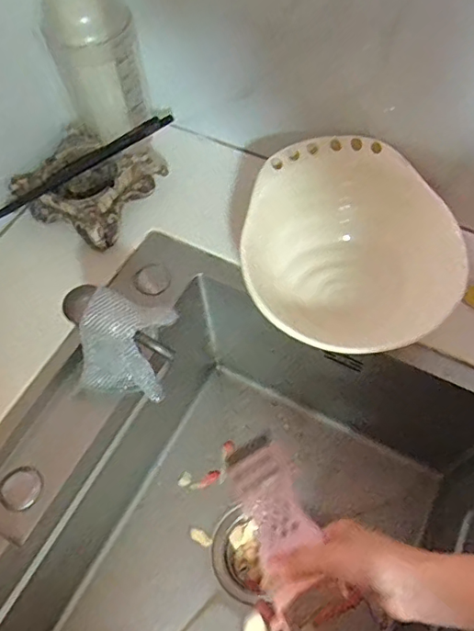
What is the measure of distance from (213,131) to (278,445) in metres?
0.402

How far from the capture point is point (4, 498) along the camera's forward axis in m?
0.474

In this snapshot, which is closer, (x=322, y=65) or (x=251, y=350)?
(x=322, y=65)

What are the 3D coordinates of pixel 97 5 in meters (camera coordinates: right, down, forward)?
(-0.130, -0.292, 0.500)

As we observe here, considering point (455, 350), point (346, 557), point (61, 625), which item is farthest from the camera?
point (61, 625)

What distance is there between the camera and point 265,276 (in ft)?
1.635

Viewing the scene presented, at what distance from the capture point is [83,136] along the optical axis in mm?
590

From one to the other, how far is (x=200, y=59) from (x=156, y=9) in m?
0.067

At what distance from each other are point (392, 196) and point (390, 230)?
34mm

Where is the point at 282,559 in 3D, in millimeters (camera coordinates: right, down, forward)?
(35, 187, 390)

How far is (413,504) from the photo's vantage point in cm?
61.3

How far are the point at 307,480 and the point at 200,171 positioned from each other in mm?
397

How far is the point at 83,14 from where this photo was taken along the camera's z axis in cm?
50.3

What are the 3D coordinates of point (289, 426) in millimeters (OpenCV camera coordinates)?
(69, 144, 663)

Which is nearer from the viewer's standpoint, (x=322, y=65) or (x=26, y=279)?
(x=322, y=65)

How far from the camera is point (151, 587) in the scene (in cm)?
59.4

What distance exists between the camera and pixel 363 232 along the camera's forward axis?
0.524m

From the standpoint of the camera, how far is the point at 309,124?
0.560m

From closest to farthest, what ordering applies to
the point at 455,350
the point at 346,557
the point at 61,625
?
1. the point at 346,557
2. the point at 455,350
3. the point at 61,625

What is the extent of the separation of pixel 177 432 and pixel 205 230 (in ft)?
0.875

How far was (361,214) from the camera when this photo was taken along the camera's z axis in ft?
1.713

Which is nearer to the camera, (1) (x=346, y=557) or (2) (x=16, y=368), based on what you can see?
(1) (x=346, y=557)

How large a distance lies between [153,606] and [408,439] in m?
0.353
